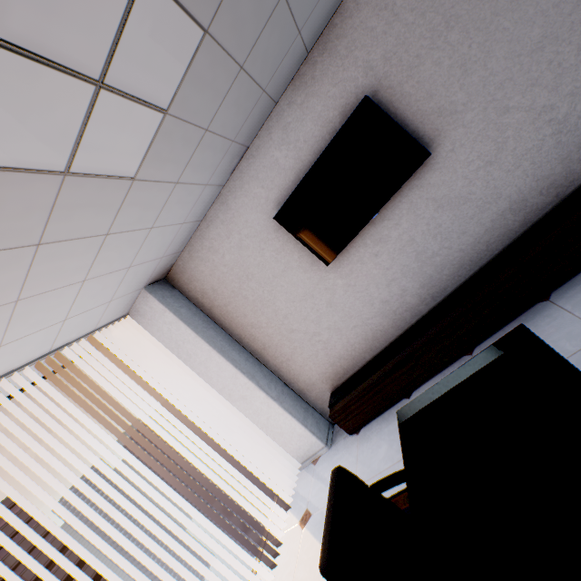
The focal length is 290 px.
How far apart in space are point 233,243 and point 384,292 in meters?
1.85

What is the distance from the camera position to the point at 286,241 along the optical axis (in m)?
3.34

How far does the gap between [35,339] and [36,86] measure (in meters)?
2.10

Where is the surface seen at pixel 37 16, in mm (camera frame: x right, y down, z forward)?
(-892, -966, 1025)

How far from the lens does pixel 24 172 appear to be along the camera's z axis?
1377 mm

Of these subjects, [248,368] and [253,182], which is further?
[248,368]

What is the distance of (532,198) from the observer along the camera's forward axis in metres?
2.66

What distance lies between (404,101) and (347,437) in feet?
11.7

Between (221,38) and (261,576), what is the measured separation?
451 centimetres

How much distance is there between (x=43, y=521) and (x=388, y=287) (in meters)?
61.7

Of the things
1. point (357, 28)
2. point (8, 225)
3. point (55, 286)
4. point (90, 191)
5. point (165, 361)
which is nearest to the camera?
point (8, 225)

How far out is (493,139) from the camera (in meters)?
2.60

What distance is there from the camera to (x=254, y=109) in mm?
2658

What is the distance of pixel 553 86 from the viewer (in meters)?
2.40

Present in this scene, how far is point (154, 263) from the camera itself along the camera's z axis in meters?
3.28

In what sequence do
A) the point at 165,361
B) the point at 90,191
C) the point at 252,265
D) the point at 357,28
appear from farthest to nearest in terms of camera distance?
the point at 165,361
the point at 252,265
the point at 357,28
the point at 90,191

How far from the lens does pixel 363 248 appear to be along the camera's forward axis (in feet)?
10.3

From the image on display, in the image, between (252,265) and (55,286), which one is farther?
(252,265)

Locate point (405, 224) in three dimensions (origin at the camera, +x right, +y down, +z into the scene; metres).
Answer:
(1.18, -0.68, 2.98)

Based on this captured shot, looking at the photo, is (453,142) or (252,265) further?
(252,265)

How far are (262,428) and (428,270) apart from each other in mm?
2772

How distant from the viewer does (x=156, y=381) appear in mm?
3799

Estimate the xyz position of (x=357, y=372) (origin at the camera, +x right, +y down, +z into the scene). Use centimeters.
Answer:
(82, 101, 355)
